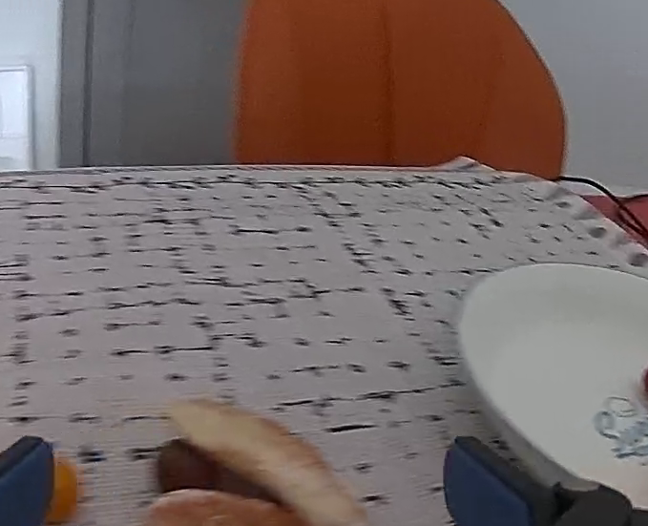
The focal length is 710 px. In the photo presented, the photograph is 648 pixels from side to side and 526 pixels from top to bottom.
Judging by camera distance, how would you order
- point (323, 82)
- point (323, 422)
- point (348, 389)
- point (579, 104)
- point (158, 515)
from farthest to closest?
1. point (579, 104)
2. point (323, 82)
3. point (348, 389)
4. point (323, 422)
5. point (158, 515)

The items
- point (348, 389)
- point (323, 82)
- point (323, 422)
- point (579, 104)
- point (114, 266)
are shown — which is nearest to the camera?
point (323, 422)

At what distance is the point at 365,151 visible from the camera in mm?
864

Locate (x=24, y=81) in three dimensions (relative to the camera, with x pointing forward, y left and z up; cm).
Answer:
(155.6, 71.0, 44.1)

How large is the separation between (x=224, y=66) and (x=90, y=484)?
1606mm

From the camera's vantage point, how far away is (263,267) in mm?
414

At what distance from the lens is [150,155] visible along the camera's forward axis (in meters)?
1.770

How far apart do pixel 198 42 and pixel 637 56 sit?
1.042 metres

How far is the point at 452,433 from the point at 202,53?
1.557 metres

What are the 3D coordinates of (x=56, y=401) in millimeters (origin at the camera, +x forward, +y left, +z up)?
(279, 111, -58)

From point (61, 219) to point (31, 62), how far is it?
1.327 meters

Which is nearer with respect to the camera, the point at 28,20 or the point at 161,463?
the point at 161,463

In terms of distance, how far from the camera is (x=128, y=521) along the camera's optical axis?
23.7 centimetres

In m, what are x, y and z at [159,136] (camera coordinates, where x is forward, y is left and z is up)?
(1.758, 0.415, 0.323)

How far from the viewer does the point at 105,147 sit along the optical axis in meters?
1.717

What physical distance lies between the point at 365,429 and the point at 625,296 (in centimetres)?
18.8

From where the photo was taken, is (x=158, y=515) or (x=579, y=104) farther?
(x=579, y=104)

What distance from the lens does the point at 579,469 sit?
0.958 feet

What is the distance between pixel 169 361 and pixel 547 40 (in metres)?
1.266

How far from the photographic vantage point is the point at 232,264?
41.2cm

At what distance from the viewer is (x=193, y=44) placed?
5.525 ft

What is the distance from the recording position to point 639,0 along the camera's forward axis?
1.103 meters
